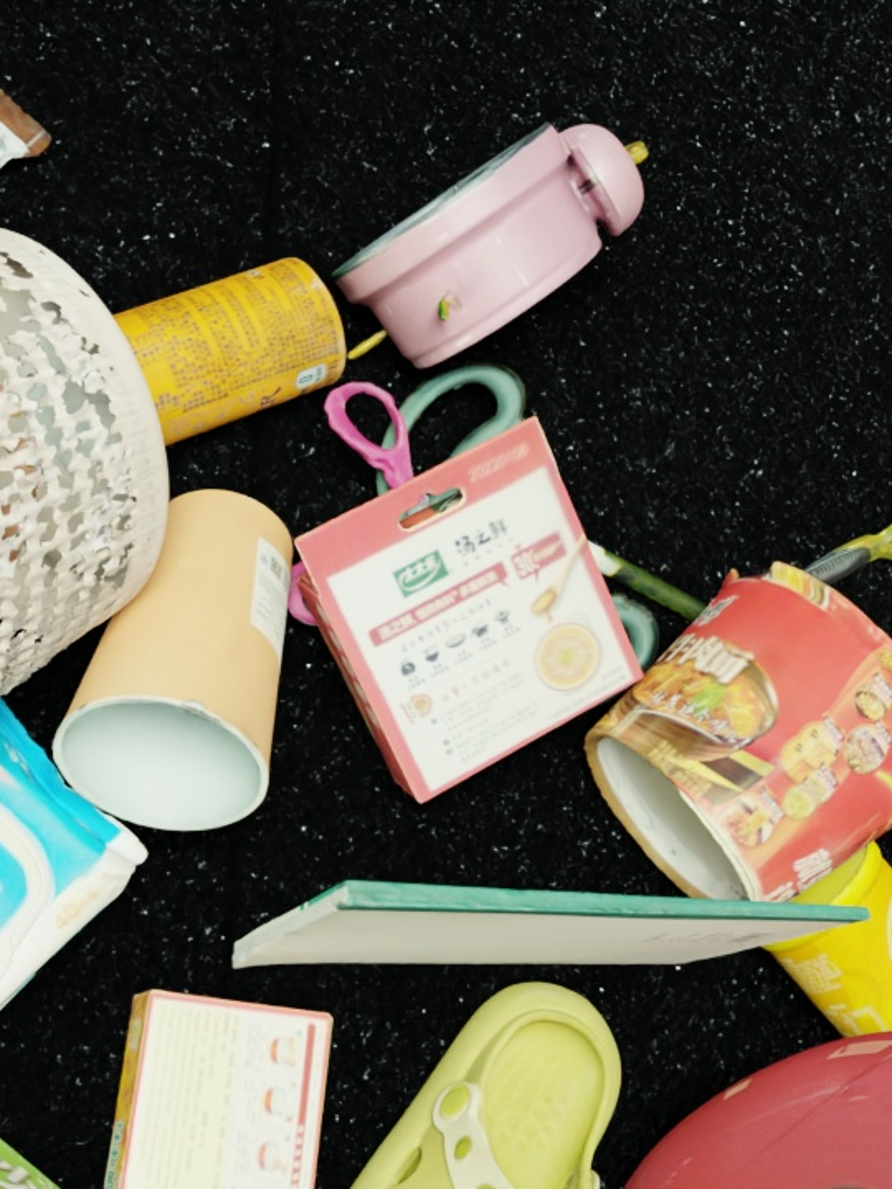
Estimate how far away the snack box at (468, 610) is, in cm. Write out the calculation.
Edges: (405, 481), (539, 739)
Actual span parallel to the image plane ≈ 12.2 cm
Span in pixels = √((539 - 405)² + (739 - 481)²) = 291 px
Focal length ≈ 1520 px
Depth = focal length × actual span / span in pixels = 1520 × 12.2 / 291 = 63.7 cm
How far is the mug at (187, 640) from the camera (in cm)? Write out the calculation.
Edges: (273, 511), (125, 822)
Actual span parallel to the image plane ≈ 13.4 cm
Span in pixels = √((273 - 125)² + (822 - 511)²) = 344 px
Depth = focal length × actual span / span in pixels = 1520 × 13.4 / 344 = 59.2 cm
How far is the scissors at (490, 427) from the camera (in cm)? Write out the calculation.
Edges: (292, 612), (656, 614)
Actual span parallel to the image plane ≈ 16.6 cm
Span in pixels = √((656 - 292)² + (614 - 612)²) = 364 px
Depth = focal length × actual span / span in pixels = 1520 × 16.6 / 364 = 69.3 cm
